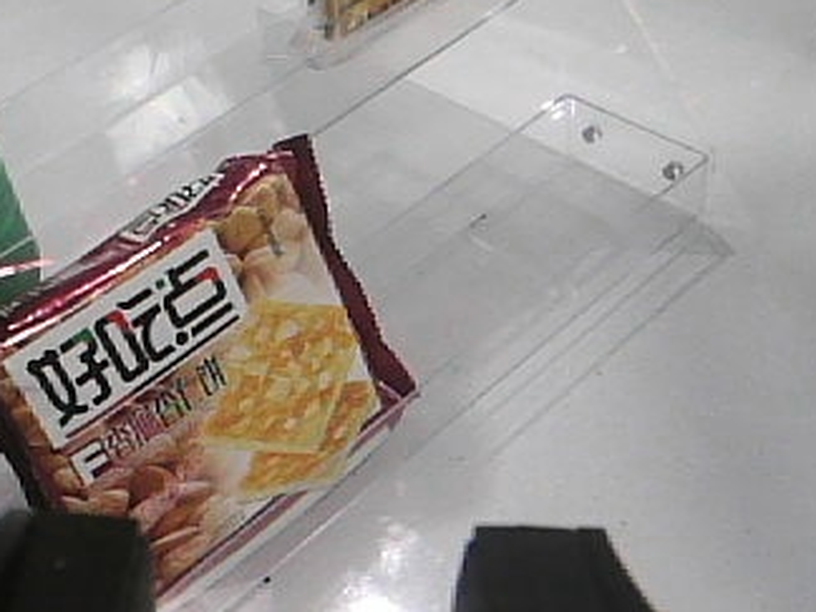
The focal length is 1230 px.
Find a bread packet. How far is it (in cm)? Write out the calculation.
Position in the image: (202, 374)
Endpoints: (26, 493), (351, 272)
Span in pixels = √((351 - 26)² + (493 - 272)²) = 393 px
Real span ≈ 13.6 cm
Depth = focal length · real span / span in pixels = 1230 · 13.6 / 393 = 42.6 cm
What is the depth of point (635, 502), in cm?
45.0
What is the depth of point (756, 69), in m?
0.615
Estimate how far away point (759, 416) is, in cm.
46.8
